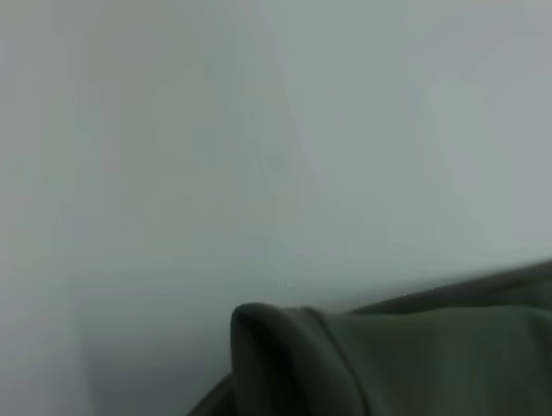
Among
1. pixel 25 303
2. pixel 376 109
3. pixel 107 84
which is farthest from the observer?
pixel 376 109

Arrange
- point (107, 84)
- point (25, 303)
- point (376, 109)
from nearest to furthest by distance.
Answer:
point (25, 303), point (107, 84), point (376, 109)

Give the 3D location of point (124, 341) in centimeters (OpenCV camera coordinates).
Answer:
(-3.8, 3.4, 25.3)

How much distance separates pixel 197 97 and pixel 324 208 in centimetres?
5.1

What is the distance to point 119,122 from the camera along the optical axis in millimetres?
282

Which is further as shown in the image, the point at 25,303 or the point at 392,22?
the point at 392,22

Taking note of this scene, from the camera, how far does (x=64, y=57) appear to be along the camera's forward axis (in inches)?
11.03

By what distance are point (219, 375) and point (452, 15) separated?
0.185 metres

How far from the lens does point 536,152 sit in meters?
0.380

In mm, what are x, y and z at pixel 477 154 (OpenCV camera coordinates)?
(69, -18, 361)

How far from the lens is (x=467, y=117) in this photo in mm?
367

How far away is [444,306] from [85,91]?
0.127 m

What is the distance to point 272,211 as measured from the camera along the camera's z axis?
0.299m

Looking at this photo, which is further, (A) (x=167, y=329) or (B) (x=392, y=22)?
(B) (x=392, y=22)

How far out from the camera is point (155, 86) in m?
0.295

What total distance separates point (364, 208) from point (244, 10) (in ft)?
0.240

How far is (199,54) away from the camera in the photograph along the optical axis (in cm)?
30.9

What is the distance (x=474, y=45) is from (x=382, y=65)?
0.165 feet

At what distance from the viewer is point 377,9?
1.199ft

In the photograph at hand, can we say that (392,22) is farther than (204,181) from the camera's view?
Yes

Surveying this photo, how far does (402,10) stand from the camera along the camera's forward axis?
0.372m

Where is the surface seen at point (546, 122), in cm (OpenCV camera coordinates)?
(9.9, -3.1, 39.1)
